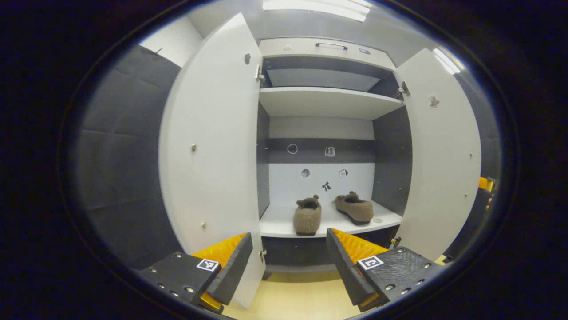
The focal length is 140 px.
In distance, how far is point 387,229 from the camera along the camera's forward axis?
1.423ft

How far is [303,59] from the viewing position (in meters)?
0.373

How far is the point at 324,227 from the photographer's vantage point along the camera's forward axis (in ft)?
1.327

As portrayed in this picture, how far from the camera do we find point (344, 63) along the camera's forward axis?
366 millimetres

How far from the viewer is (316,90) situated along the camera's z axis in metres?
0.349

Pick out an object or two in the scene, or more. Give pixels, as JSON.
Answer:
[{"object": "handle", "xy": [331, 45]}]

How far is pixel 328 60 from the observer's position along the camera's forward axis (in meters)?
0.366

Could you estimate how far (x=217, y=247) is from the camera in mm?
95

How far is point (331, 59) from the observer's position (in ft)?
1.165
